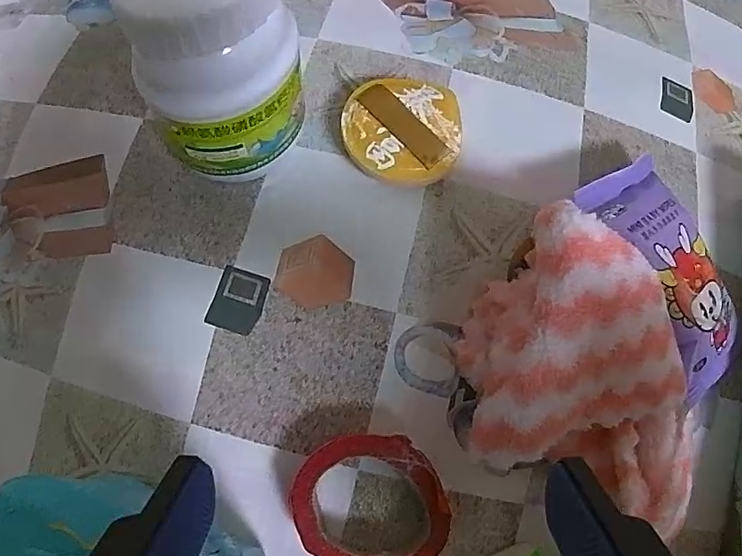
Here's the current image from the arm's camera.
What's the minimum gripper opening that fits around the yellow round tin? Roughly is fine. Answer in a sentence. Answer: It's about 49 mm across.
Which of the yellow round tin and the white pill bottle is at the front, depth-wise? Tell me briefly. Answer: the white pill bottle
